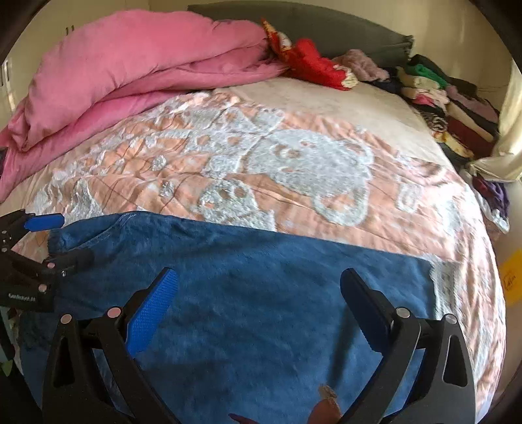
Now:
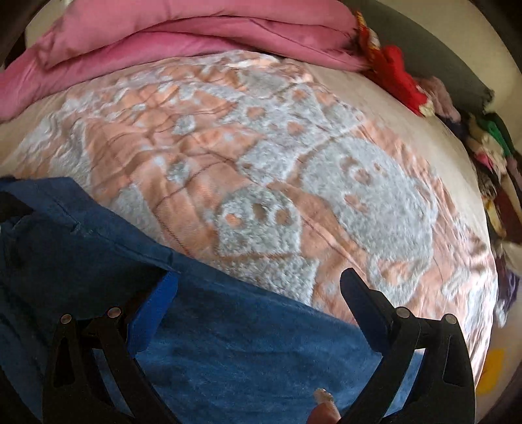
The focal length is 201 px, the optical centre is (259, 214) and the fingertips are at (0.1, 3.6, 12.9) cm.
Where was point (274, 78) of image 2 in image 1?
[209, 110]
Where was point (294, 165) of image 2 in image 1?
[239, 163]
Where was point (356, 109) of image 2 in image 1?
[275, 109]
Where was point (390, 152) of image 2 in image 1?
[314, 129]
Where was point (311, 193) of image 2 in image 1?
[253, 173]
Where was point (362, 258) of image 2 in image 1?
[305, 200]
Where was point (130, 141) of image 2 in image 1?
[126, 181]
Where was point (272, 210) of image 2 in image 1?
[231, 190]
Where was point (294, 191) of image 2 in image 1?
[242, 175]
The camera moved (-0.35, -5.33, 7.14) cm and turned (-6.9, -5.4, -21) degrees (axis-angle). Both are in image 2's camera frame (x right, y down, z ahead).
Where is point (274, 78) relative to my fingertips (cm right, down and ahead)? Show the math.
Match in image 1: (209, 110)
Lens distortion: too large to triangulate
Estimated depth ≈ 24.2 cm
Right of the camera ≈ 2.3 cm
Down from the camera ≈ -19.7 cm
Offset = (right, down, depth) - fingertips = (2.3, -19.7, 24.2) - (0.1, 3.6, 12.9) = (2.2, -23.3, 11.3) cm
Between the fingers? no
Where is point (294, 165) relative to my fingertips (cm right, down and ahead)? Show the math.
Match in image 1: (239, 163)
Lens distortion: small
Corrected for the turn = (239, 163) rotated by (6.9, 5.4, 21) degrees = (282, 136)
Shift in y = 136 - 165 = -29 px
Pixels from centre = 136 - 214 = -78 px
Depth = (focal length × move down - pixels from centre × move ahead) / shift = (201 × (-5.33) - (-78) × 7.14) / (-29) = (-1071.33 - (-556.92)) / (-29) = -514.41 / (-29) = 17.7 cm
Right of the camera ≈ 3.2 cm
Down from the camera ≈ -4.5 cm
Offset = (right, down, depth) - fingertips = (3.2, -4.5, 17.7) - (0.1, 3.6, 12.9) = (3.1, -8.1, 4.8) cm
Between the fingers? no
